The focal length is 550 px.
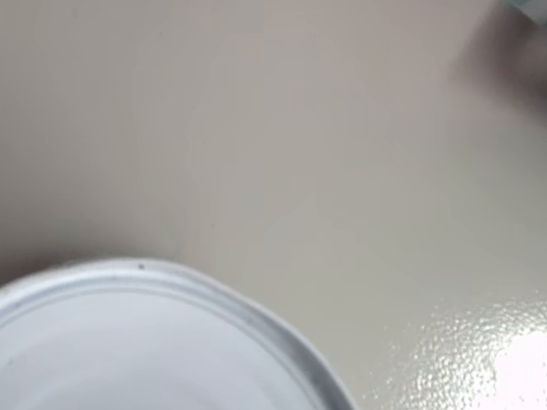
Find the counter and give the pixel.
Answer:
(170, 51)

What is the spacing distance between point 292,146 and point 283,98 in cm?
1.5

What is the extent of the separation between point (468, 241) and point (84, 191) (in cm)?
11.7

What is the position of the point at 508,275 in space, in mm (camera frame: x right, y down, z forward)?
(66, 19, 193)

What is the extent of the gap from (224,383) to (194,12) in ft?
0.415

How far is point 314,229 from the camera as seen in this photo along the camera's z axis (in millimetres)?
172

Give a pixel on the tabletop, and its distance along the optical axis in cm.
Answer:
[238,87], 17.5 cm

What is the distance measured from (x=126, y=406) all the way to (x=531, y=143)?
17.3 centimetres

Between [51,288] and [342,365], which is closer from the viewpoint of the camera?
[51,288]

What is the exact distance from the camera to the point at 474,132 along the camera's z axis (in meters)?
0.203

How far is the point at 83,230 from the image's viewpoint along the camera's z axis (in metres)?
0.145

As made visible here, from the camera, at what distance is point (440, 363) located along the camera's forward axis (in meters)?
0.176

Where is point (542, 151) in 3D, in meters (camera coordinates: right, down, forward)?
(0.082, -0.017, 0.211)

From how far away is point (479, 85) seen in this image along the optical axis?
0.685ft

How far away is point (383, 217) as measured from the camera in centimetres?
18.2

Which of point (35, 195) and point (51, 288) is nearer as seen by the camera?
point (51, 288)

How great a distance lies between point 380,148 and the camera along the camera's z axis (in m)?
0.188

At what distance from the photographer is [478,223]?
0.194 metres

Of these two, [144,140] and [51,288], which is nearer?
[51,288]
